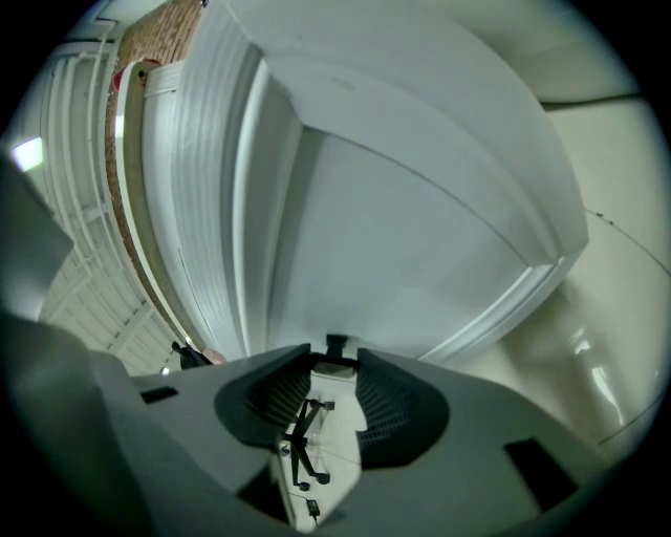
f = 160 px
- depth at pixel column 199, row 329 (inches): 19
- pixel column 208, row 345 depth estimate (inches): 22
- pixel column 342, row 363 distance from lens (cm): 10
